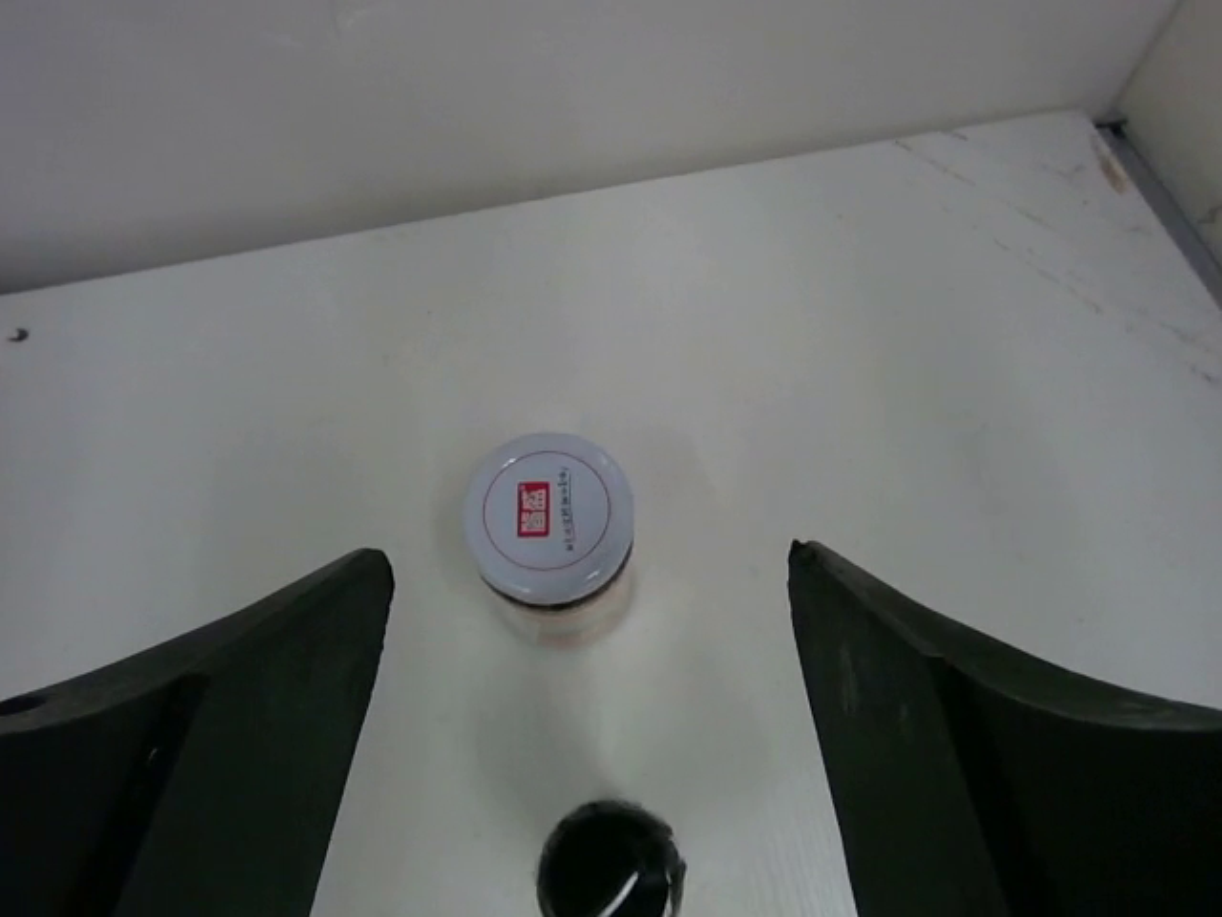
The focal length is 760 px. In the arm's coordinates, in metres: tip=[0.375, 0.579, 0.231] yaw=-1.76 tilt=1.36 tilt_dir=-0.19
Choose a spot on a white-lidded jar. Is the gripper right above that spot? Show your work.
White-lidded jar: pixel (548, 497)
Going straight down, the gripper lands at: (590, 723)
Offset right in the image ≈ -0.016 m
Offset up in the image ≈ 0.060 m
Image right, in the arm's axes = (cos(yaw), sin(yaw)) = (cos(-1.76), sin(-1.76)) = (-0.188, -0.982)
Image up, in the arm's axes = (-sin(yaw), cos(yaw)) = (0.982, -0.188)
Move = offset right × image right + offset up × image up = -0.016 × (-0.188, -0.982) + 0.060 × (0.982, -0.188) = (0.062, 0.004) m
New position = tip + move = (0.375, 0.579) + (0.062, 0.004) = (0.437, 0.583) m
Distance to move = √(0.062² + 0.004²) = 0.062 m
Lined up (within 0.02 m)? 0.062 ≥ 0.02, so no
